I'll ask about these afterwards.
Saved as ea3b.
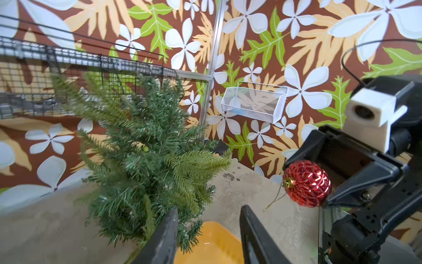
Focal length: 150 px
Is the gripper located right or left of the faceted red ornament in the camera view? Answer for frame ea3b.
left
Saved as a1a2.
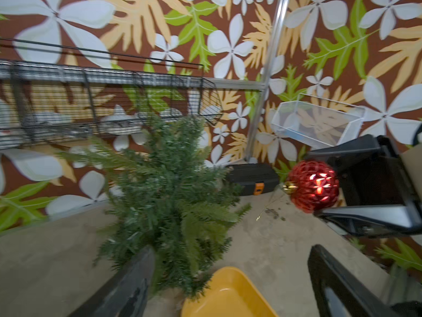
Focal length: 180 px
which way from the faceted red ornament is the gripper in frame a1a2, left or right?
left
